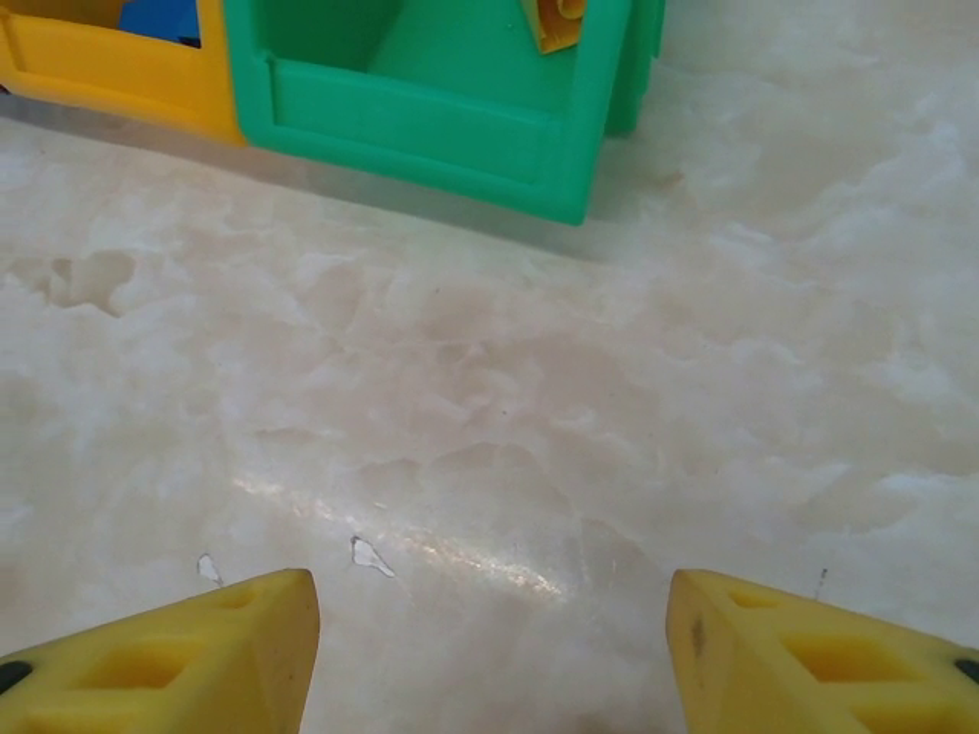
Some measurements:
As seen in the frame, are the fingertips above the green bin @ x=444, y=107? No.
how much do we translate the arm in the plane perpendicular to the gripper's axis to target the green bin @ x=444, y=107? 0.5 inches left, then 2.6 inches up.
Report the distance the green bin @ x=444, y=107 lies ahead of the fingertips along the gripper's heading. Around 4.7 inches.
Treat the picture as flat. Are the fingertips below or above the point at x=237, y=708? Above.
